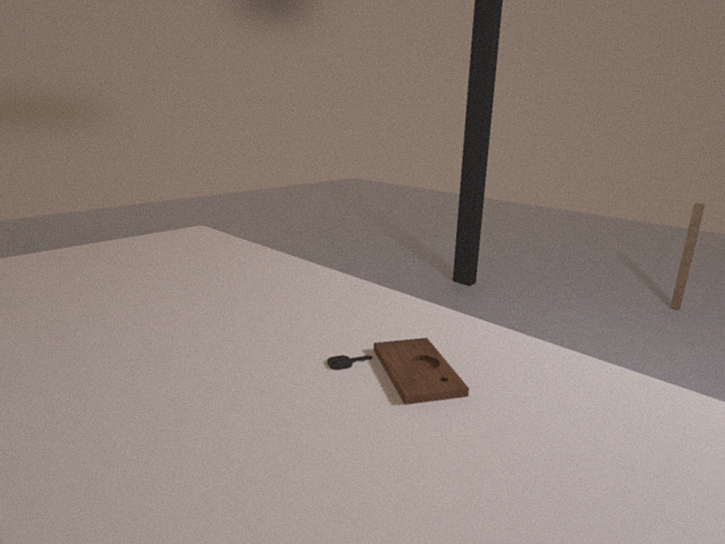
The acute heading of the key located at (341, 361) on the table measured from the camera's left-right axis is 21°.
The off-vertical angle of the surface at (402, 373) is 90°.
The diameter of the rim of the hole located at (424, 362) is 3.1 cm.
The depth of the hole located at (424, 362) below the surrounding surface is 0.6 cm.
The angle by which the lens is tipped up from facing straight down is 72°.
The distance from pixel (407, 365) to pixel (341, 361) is 6.9 cm.
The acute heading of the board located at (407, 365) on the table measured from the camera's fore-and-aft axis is 14°.
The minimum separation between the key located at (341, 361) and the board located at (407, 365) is 0.6 cm.
